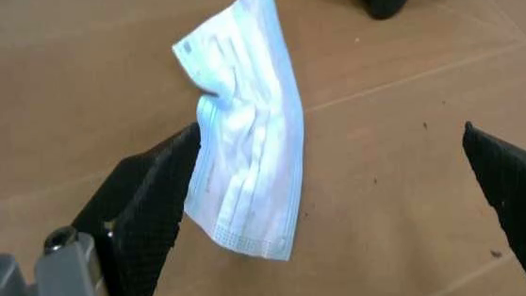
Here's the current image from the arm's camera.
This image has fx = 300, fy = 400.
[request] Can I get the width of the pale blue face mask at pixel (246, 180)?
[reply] 84mm
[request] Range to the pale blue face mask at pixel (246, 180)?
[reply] 229mm
